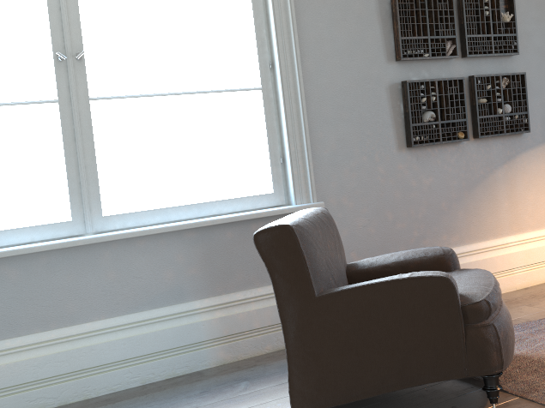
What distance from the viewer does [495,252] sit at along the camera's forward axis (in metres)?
4.99

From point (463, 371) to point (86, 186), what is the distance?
205 centimetres

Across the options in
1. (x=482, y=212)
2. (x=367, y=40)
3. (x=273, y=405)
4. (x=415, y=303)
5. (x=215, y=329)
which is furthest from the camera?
(x=482, y=212)

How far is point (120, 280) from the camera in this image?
3.90m

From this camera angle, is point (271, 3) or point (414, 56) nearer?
point (271, 3)

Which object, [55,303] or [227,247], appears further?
[227,247]

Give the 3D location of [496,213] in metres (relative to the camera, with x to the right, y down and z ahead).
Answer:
(1.49, 0.07, 5.03)

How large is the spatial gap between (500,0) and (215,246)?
2.62 meters

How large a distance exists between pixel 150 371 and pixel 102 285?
0.50 meters

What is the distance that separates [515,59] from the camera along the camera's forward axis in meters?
5.12

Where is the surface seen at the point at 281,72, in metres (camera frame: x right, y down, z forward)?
(0.05, -0.75, 4.29)

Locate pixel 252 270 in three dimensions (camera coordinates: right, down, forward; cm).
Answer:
(-11, 36, 423)

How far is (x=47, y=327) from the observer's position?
3.74m

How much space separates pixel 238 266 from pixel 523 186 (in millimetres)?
2175

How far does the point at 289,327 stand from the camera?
2991mm

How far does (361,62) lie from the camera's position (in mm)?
4556

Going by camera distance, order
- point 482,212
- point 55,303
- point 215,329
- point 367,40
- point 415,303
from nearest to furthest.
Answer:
point 415,303, point 55,303, point 215,329, point 367,40, point 482,212

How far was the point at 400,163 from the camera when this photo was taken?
184 inches

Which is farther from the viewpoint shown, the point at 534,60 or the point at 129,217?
the point at 534,60

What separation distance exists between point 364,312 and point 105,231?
1.59 m

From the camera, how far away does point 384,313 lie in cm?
289

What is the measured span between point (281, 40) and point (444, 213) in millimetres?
1542

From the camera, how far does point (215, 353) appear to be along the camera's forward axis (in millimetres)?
4087
